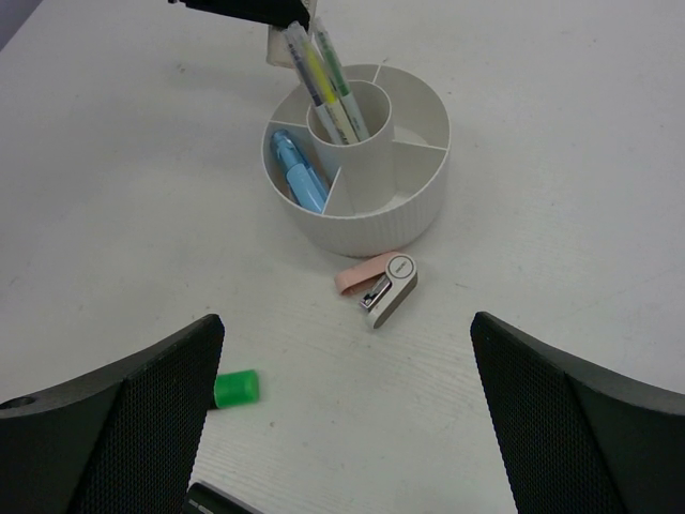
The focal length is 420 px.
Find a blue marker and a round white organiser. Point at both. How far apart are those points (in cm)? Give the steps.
Blue marker: pixel (310, 192), depth: about 33.3 cm
Round white organiser: pixel (386, 179), depth: about 34.9 cm
Gap in the image plane: about 6.3 cm
Depth gap = 34.9 - 33.3 = 1.6 cm
Straight-line distance = sqrt(gap in the image plane^2 + depth gap^2) = sqrt(6.3^2 + 1.6^2) = 6.5 cm
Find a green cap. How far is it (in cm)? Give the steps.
Pixel: (233, 388)
Edges: (232, 372), (237, 404)
Span in the image = sqrt((237 - 232)^2 + (404 - 372)^2) = 32 px
True span: about 2.6 cm
Distance from the camera = focal length * true span / span in the image = 420 * 2.6 / 32 = 34.1 cm
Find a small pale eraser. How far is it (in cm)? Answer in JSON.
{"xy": [276, 48], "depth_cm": 30.8}
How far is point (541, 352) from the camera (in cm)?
10.3
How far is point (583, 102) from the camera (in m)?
0.42
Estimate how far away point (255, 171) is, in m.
0.45
